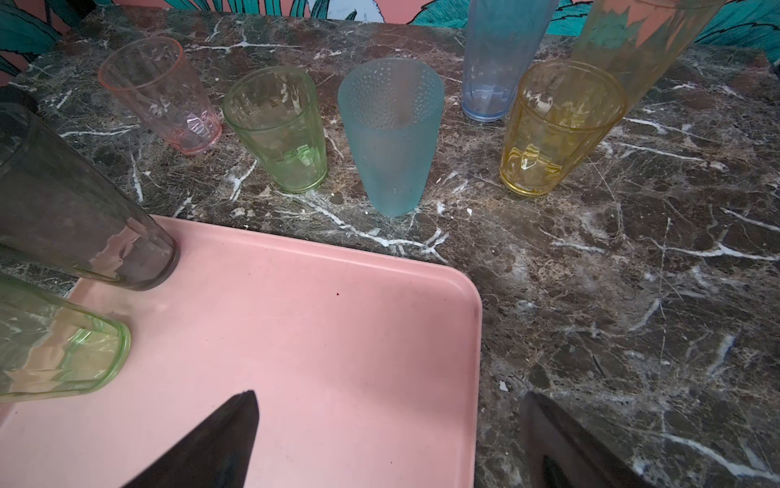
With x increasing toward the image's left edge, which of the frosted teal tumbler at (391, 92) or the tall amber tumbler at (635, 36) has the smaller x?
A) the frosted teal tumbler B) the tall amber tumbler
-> B
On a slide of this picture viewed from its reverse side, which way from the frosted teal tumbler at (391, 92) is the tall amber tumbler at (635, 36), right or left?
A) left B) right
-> A
